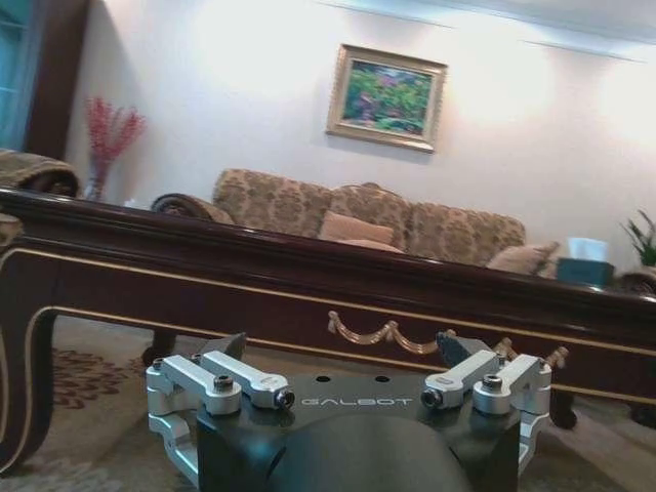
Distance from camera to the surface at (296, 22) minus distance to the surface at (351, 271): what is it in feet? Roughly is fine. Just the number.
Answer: 7
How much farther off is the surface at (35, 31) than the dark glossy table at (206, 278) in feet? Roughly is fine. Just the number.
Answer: 6
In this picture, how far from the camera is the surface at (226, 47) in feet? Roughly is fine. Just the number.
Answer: 10
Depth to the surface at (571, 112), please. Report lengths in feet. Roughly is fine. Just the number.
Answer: 10
